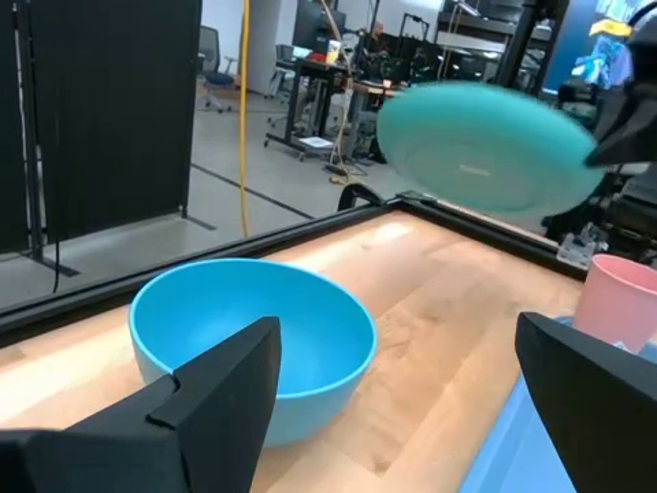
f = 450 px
On which side, left or right, of the fingers is the blue bowl at [208, 296]? Use a full sentence.
=> From the hand's current position, the blue bowl at [208, 296] is to the left.
Going 300 mm along the direction the fingers point: short of the blue bowl at [208, 296] still? Return a boolean.
=> false
how far is the tray at [516, 466] away from the gripper tips
Roughly is fine. Use a full sentence.
=> The distance from the fingertips to the tray at [516, 466] is 267 mm.
Is the cup at [631, 296] leftward or rightward of the gripper? Use a full sentence.
=> For alignment with the cup at [631, 296], the direction of travel is right.
